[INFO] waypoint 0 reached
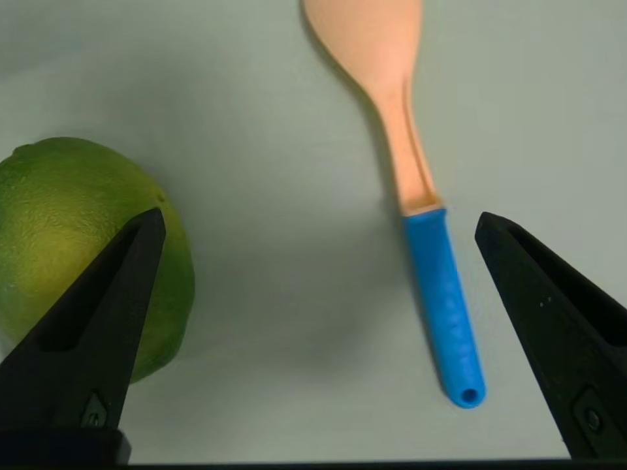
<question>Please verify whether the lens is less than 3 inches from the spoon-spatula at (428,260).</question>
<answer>No.</answer>
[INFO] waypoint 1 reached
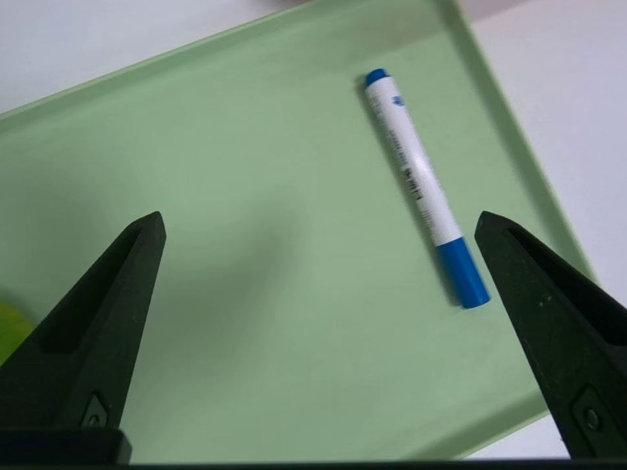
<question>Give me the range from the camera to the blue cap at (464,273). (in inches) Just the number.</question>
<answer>9.2</answer>
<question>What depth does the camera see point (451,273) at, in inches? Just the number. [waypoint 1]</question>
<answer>9.3</answer>
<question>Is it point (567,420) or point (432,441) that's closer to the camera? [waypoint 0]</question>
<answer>point (567,420)</answer>
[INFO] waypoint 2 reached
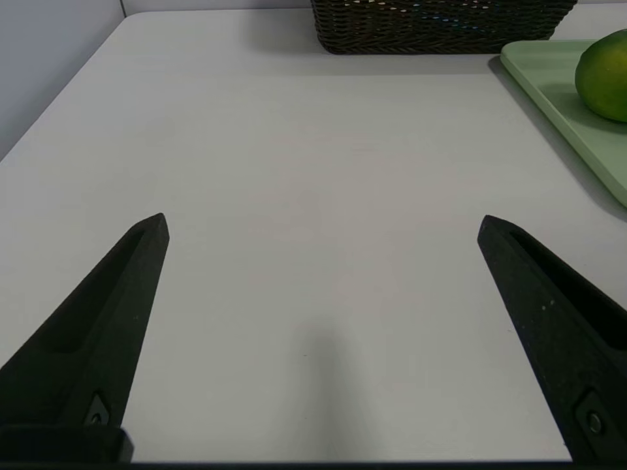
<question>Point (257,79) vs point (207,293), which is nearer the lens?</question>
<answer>point (207,293)</answer>
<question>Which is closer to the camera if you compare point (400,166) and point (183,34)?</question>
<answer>point (400,166)</answer>
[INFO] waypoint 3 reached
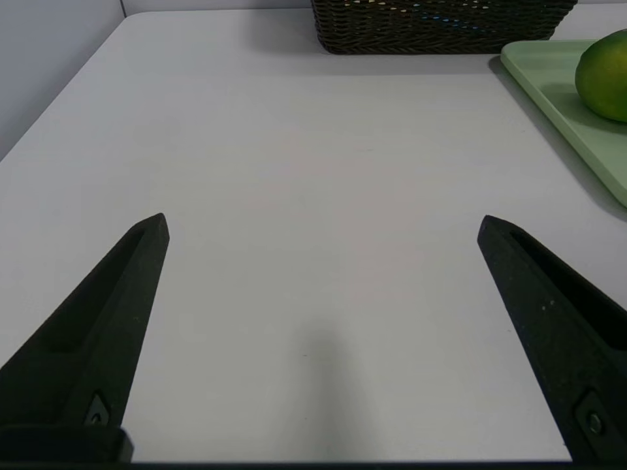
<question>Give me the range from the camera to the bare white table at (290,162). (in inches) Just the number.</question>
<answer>12.0</answer>
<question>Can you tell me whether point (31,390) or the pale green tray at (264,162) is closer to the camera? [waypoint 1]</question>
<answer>point (31,390)</answer>
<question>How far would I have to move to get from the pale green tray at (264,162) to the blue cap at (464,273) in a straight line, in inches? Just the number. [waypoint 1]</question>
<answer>5.0</answer>
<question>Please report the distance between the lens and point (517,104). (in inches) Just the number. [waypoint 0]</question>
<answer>6.4</answer>
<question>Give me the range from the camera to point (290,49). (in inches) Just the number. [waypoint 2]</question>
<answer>18.0</answer>
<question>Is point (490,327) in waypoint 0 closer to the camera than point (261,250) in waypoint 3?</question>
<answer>Yes.</answer>
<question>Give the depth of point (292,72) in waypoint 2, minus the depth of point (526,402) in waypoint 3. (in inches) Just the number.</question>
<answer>9.3</answer>
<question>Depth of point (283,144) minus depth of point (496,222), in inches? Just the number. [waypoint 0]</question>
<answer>2.1</answer>
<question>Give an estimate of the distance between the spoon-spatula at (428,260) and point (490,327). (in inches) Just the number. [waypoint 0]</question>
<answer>1.5</answer>
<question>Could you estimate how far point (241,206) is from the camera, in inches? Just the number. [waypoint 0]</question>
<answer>6.7</answer>
